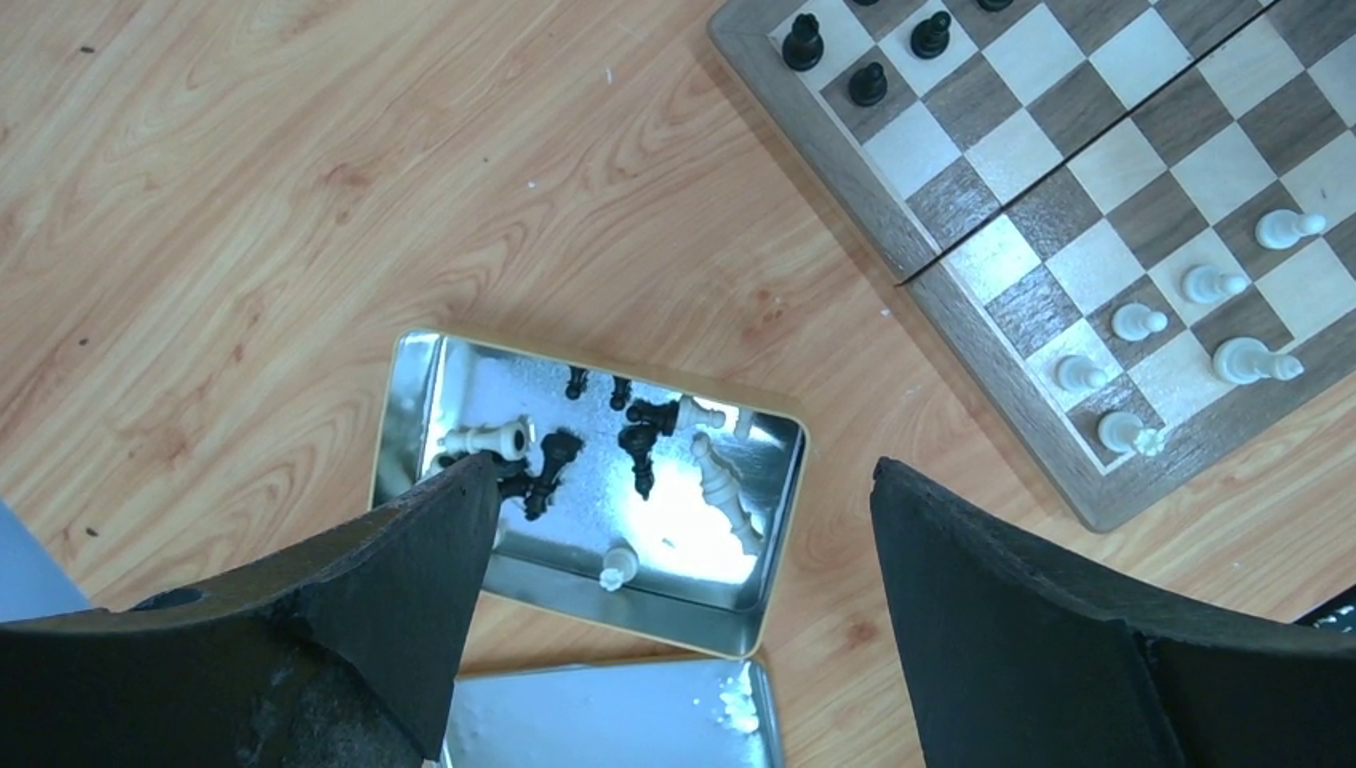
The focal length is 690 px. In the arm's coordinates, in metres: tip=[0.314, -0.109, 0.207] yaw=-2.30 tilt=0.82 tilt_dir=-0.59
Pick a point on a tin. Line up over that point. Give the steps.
Tin: at (400, 421)
Going straight down, the gripper lands at: (740, 398)
Error right in the image ~ -0.162 m
Error up in the image ~ -0.014 m
Image right, in the arm's axes = (cos(yaw), sin(yaw)) = (cos(-2.30), sin(-2.30)) = (-0.666, -0.746)
Image up, in the arm's axes = (-sin(yaw), cos(yaw)) = (0.746, -0.666)
Move = error right * image right + error up * image up = -0.162 * (-0.666, -0.746) + (-0.014) * (0.746, -0.666) = (0.097, 0.130) m
Target = tip + move = (0.314, -0.109) + (0.097, 0.130) = (0.411, 0.021) m
Length of the move = sqrt(0.097**2 + 0.130**2) = 0.162 m
Lined up before moving (within 0.02 m)? 0.162 >= 0.02, so no
